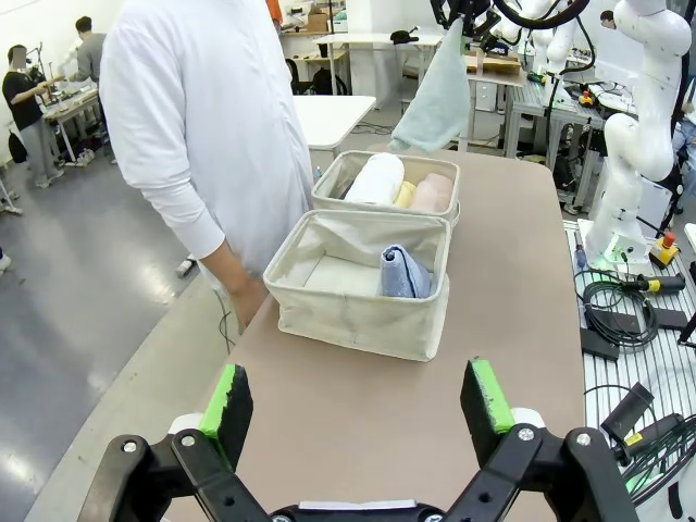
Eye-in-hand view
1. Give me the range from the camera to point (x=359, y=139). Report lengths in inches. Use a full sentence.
Point (x=359, y=139) sits 141.8 inches from the camera.
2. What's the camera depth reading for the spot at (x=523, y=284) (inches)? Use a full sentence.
From the lens, the spot at (x=523, y=284) is about 28.8 inches away.
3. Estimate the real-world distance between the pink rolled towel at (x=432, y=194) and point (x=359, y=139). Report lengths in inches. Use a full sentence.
The distance separating the pink rolled towel at (x=432, y=194) and point (x=359, y=139) is roughly 117.4 inches.
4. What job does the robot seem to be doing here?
Sorting rolled towels into baskets
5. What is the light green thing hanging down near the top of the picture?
A cloth or towel
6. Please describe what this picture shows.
A gripper with green-tipped jaws faces a tan table holding two fabric baskets with rolled towels, with a person in white standing beside it and robot arms and people in a workshop behind.
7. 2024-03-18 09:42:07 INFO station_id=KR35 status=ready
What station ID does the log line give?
KR35
